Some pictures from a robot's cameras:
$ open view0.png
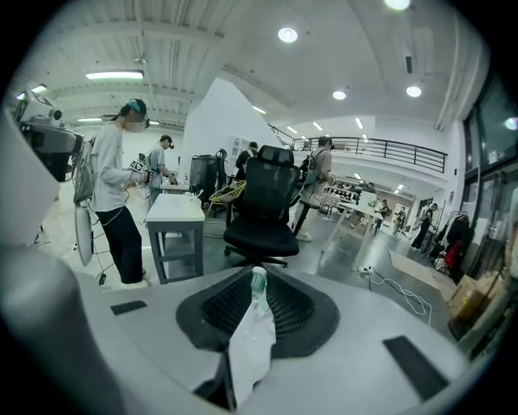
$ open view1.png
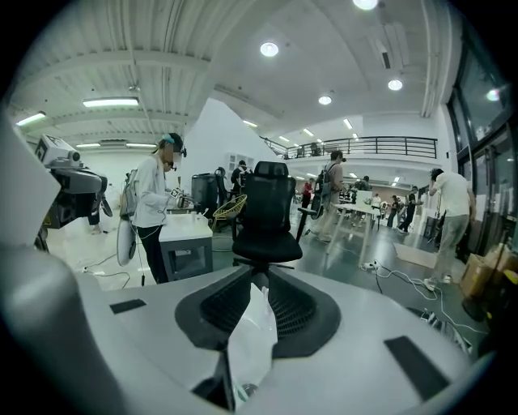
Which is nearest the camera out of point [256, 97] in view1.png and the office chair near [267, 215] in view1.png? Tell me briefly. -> The office chair near [267, 215] in view1.png, I think.
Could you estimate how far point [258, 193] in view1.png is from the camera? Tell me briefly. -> Maybe 1.19 metres.
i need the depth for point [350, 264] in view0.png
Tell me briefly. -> Close to 1.37 metres.
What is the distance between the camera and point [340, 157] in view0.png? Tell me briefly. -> 4.43 metres.
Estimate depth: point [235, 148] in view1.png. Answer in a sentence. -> It's roughly 3.52 metres from the lens.
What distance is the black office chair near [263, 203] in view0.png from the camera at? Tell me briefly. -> Around 1.11 metres.
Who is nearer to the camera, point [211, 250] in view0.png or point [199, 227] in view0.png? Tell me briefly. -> Point [199, 227] in view0.png, by the look of it.
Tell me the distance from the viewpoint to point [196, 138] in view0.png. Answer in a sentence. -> I'd say 2.46 metres.
